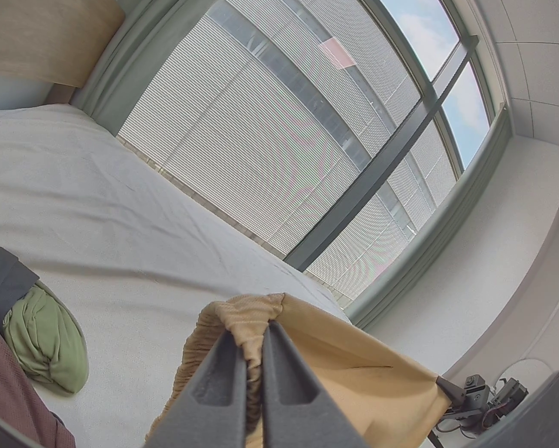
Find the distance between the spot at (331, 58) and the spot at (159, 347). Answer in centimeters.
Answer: 150.8 cm
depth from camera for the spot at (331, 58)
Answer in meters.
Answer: 1.099 m
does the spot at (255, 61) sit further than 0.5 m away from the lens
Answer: yep
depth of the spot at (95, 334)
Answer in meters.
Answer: 0.239 m
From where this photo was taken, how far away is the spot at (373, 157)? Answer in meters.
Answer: 1.496 m
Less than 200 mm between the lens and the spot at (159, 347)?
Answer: nope
